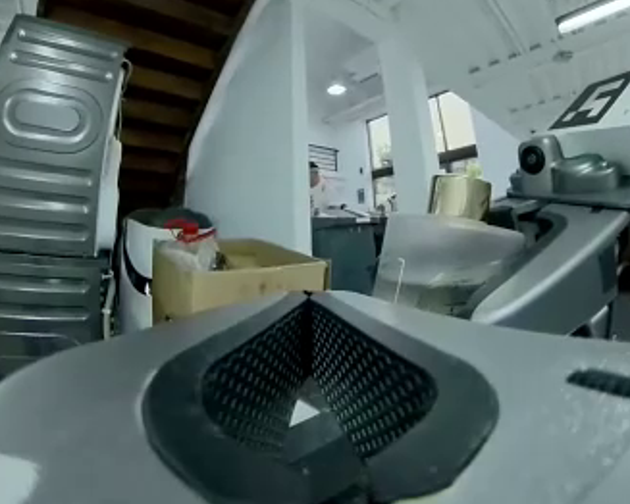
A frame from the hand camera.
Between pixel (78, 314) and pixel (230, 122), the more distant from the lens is pixel (230, 122).
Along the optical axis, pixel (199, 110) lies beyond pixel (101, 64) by 1.14 metres.
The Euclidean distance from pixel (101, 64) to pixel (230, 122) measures 1.13 metres.
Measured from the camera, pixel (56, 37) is 0.64 metres away.
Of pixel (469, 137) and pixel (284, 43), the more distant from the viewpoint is pixel (469, 137).
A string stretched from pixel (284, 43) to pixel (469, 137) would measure 3.92 metres.
